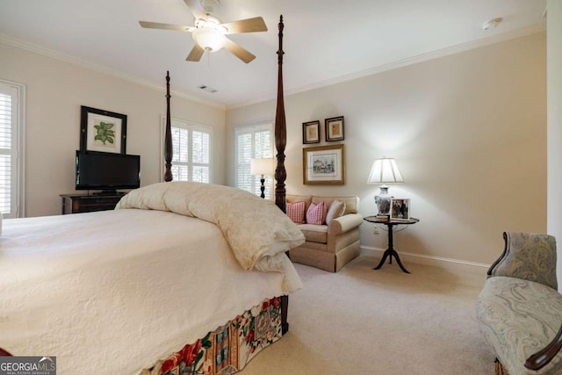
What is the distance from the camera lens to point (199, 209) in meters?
1.49

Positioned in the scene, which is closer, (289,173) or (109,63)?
(109,63)

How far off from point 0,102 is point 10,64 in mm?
460

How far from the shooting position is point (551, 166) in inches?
71.6

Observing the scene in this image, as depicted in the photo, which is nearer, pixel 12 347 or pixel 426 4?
pixel 12 347

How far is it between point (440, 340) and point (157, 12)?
12.2 feet

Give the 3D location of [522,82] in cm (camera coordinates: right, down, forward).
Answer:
(268, -117, 268)

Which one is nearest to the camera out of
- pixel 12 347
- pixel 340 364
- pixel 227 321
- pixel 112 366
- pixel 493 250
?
pixel 12 347

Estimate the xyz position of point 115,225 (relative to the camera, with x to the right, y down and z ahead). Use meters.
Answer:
(-0.94, 0.21, 1.38)

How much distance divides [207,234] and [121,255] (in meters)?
0.42

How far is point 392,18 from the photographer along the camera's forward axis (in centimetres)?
249

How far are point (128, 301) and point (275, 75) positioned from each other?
3695mm

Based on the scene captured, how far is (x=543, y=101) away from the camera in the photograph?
2.58 m

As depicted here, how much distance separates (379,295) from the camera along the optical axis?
7.87 ft

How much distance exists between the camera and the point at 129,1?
2.22m

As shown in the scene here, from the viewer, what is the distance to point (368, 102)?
3.67 metres

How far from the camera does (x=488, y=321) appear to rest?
120 centimetres

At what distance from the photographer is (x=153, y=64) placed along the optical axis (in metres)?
3.43

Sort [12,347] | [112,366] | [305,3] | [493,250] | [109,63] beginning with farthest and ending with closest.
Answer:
1. [109,63]
2. [493,250]
3. [305,3]
4. [112,366]
5. [12,347]

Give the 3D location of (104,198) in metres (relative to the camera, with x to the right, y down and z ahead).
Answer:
(-2.32, 0.14, 3.18)

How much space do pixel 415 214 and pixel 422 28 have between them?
2242 millimetres

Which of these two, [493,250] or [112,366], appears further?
[493,250]

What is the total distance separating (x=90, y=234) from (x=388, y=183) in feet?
11.3
